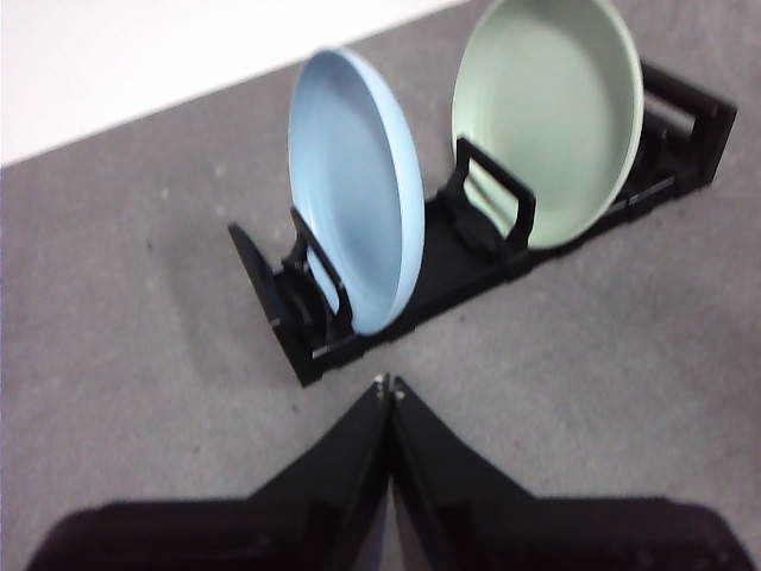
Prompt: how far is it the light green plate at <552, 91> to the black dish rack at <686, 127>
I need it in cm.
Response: distance from the light green plate at <552, 91> to the black dish rack at <686, 127> is roughly 15.9 centimeters

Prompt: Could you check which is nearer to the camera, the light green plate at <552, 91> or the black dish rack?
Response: For the light green plate at <552, 91> versus the black dish rack, closer to the camera is the light green plate.

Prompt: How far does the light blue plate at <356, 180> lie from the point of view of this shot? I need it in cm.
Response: The z-distance from the camera to the light blue plate at <356, 180> is 40.7 centimeters.

